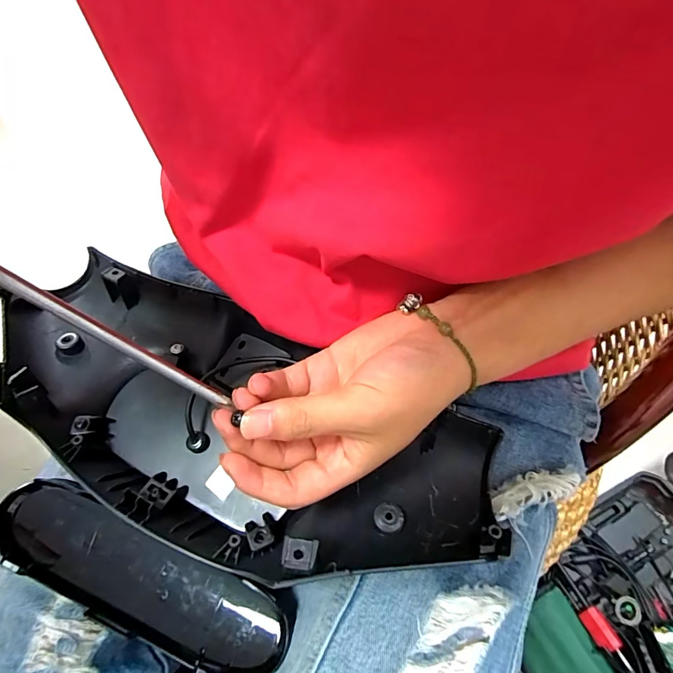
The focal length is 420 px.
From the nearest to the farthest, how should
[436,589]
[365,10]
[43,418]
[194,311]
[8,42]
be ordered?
[365,10], [436,589], [43,418], [194,311], [8,42]

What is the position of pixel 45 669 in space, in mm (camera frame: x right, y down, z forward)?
(-167, 191, 236)

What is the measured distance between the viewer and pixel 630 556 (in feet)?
2.169

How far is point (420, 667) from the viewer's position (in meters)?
0.208

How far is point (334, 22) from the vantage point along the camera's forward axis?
165 mm

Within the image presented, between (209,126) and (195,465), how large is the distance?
0.211m

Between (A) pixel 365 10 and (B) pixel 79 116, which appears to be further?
(B) pixel 79 116

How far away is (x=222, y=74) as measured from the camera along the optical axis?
0.690 feet

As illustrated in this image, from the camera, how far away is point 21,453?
939 mm

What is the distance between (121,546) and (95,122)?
2188 mm

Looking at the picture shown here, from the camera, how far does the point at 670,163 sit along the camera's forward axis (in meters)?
0.150

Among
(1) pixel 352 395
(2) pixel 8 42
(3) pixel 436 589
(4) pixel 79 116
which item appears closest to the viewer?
(1) pixel 352 395

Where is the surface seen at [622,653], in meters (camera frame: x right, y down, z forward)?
(0.372, 0.413, 0.543)

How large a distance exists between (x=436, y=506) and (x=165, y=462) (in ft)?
0.599

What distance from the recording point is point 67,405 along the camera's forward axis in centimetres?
29.0

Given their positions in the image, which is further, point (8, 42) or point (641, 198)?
point (8, 42)

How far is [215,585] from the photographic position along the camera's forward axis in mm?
269

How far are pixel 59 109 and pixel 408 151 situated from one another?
2.146 m

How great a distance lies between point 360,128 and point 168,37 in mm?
100

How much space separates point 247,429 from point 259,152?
0.159 m

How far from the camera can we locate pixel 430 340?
0.723 feet

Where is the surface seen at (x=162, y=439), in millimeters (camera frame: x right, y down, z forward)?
(-122, 73, 291)

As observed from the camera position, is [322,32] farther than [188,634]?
No
